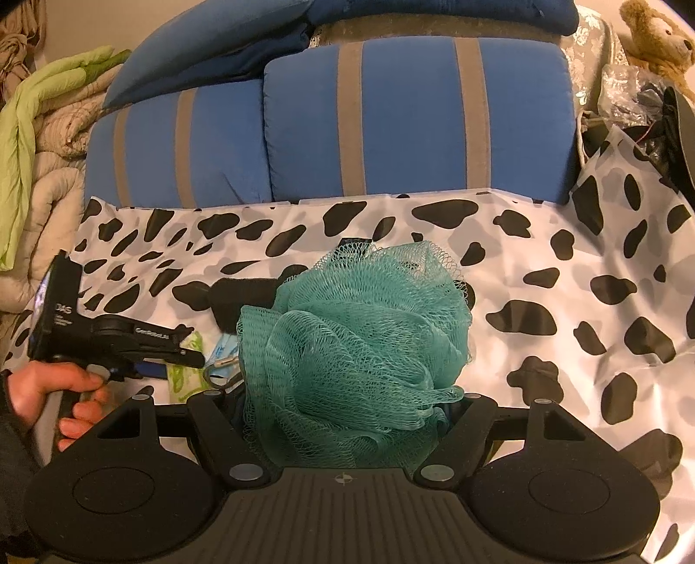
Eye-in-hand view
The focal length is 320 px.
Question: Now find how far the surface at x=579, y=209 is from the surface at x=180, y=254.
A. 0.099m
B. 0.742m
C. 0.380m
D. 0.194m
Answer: B. 0.742m

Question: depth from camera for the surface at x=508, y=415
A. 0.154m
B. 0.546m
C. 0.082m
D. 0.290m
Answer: C. 0.082m

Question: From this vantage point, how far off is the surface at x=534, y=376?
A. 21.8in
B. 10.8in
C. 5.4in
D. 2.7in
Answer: B. 10.8in

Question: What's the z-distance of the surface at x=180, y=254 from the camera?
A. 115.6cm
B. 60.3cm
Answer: B. 60.3cm

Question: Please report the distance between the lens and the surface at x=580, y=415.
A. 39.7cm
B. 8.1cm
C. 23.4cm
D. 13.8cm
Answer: C. 23.4cm

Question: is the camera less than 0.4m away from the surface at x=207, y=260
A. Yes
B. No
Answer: B. No

